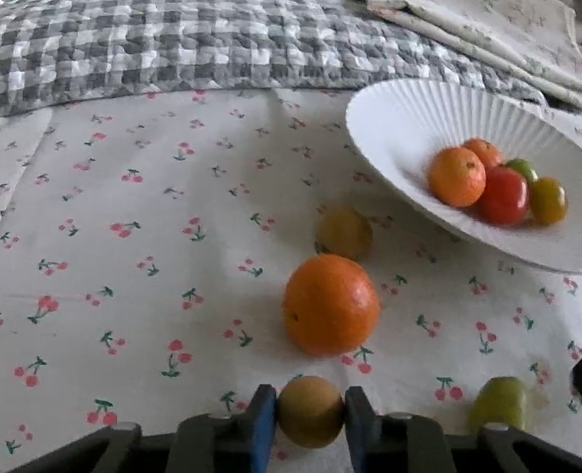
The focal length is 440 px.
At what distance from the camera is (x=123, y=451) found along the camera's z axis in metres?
0.08

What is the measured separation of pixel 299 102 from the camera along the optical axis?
35.3 centimetres

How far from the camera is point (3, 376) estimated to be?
6.51 inches

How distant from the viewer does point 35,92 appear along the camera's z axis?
323mm

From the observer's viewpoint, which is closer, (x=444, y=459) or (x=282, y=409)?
(x=444, y=459)

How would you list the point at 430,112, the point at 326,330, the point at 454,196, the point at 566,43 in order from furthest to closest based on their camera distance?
the point at 566,43
the point at 430,112
the point at 454,196
the point at 326,330

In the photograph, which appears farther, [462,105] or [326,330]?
[462,105]

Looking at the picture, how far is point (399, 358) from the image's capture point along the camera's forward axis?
0.20m

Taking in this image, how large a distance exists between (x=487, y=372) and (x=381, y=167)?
120 millimetres

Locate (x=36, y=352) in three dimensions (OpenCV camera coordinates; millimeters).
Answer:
(-120, 50, 178)

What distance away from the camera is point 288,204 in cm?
26.1

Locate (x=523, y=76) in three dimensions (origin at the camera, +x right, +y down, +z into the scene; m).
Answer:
(0.248, -0.182, 0.415)

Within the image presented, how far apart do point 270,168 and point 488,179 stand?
14.1 cm

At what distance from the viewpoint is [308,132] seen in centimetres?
32.2

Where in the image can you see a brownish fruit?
(344, 232)

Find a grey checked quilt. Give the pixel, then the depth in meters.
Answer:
(127, 35), 0.343 meters

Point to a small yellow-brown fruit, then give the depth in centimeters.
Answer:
[310,411], 13.0 centimeters

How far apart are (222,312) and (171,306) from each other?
0.03 meters

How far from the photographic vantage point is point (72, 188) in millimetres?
261

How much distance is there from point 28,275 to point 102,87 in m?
0.19
